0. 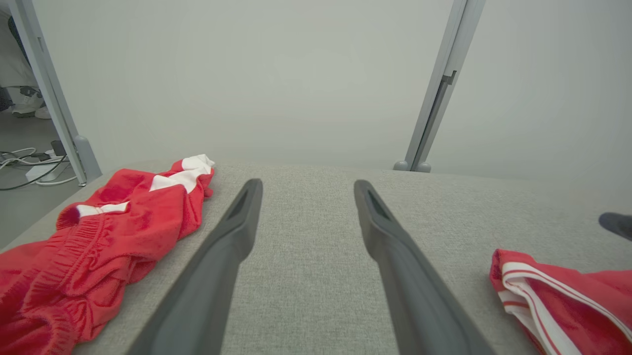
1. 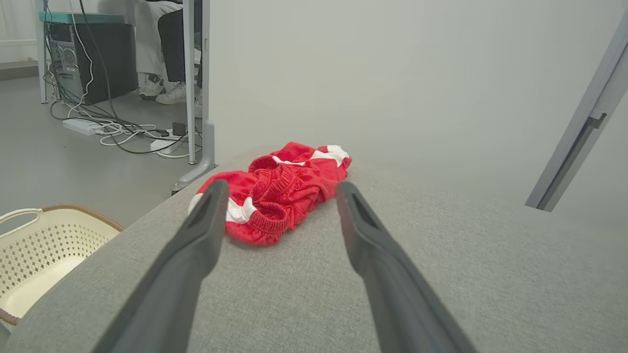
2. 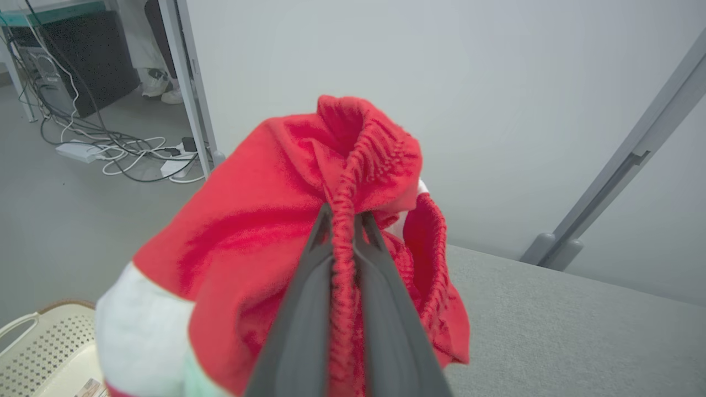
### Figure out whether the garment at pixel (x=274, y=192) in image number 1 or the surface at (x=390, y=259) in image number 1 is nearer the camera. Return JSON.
{"value": "surface at (x=390, y=259) in image number 1"}

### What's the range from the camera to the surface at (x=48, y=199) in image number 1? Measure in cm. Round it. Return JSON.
{"value_cm": 87}

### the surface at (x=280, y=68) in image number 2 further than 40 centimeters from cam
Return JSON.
{"value": true}

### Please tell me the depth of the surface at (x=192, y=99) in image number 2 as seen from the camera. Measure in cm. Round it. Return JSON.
{"value_cm": 89}

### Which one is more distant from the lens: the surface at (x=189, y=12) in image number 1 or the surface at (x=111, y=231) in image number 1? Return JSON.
{"value": "surface at (x=189, y=12) in image number 1"}

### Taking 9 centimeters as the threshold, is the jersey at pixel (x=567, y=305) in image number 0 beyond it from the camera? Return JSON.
{"value": true}

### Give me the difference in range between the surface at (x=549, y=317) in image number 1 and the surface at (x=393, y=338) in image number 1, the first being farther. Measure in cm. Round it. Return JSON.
{"value_cm": 20}

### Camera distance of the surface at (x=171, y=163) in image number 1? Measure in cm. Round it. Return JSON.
{"value_cm": 116}

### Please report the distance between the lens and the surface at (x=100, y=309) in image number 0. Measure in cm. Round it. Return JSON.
{"value_cm": 16}

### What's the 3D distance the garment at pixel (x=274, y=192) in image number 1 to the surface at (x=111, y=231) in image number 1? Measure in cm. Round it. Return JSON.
{"value_cm": 50}

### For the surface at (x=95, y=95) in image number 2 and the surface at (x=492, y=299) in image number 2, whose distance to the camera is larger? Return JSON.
{"value": "surface at (x=95, y=95) in image number 2"}

